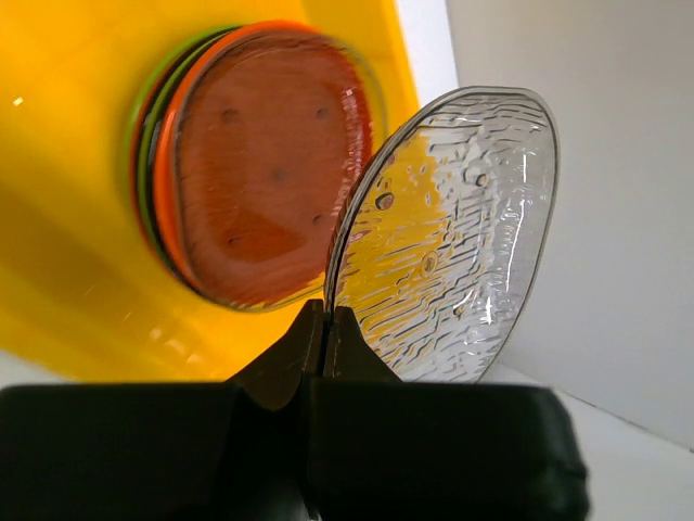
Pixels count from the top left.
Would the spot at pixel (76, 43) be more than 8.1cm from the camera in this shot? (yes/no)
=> yes
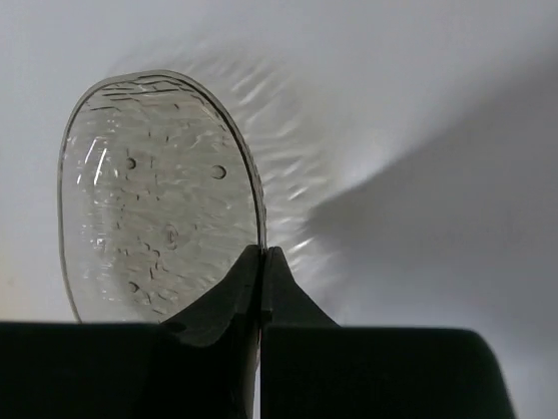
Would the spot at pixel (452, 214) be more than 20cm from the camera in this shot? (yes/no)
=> no
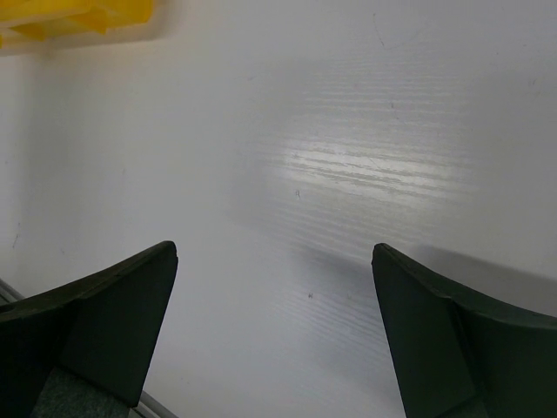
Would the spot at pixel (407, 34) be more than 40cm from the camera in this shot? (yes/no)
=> no
